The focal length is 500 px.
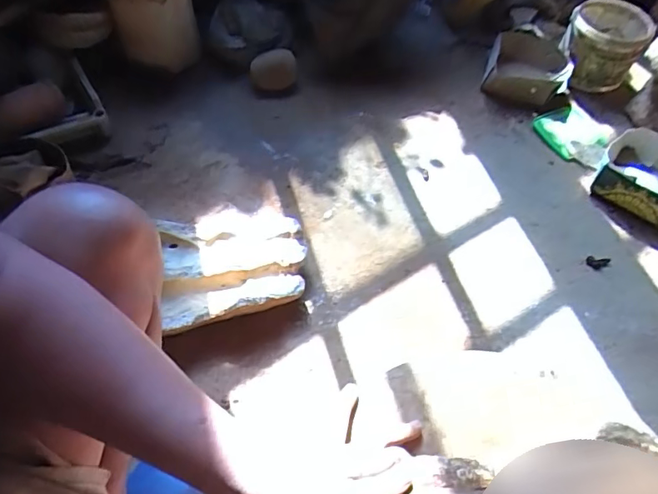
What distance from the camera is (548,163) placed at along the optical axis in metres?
1.10

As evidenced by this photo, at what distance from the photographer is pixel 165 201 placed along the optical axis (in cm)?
97.9

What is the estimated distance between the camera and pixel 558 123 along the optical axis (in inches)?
45.68

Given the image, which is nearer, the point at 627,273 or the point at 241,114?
the point at 627,273

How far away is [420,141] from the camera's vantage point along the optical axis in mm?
1101

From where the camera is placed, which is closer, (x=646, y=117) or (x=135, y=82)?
(x=646, y=117)

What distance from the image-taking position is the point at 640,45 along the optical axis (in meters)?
1.16

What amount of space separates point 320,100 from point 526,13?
57.3 centimetres

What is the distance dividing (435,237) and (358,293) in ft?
0.66

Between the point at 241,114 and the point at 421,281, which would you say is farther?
the point at 241,114

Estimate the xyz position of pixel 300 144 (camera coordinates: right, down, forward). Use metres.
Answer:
(-0.066, -0.226, 1.133)

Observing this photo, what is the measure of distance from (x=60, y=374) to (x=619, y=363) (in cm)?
85.4

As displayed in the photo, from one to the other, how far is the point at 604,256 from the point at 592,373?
0.795 feet

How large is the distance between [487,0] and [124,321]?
4.487ft

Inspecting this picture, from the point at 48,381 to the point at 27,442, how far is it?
79 millimetres

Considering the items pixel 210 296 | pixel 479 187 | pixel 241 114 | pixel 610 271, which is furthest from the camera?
pixel 241 114

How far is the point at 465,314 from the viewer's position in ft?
2.87

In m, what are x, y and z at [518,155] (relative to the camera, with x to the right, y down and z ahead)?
(0.410, -0.196, 1.117)

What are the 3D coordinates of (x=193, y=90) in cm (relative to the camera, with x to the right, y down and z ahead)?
(-33.7, -38.4, 125.5)

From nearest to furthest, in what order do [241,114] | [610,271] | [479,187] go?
1. [610,271]
2. [479,187]
3. [241,114]

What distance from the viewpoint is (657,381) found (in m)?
0.83

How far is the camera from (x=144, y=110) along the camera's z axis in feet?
3.89

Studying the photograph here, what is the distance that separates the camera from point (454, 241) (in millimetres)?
966
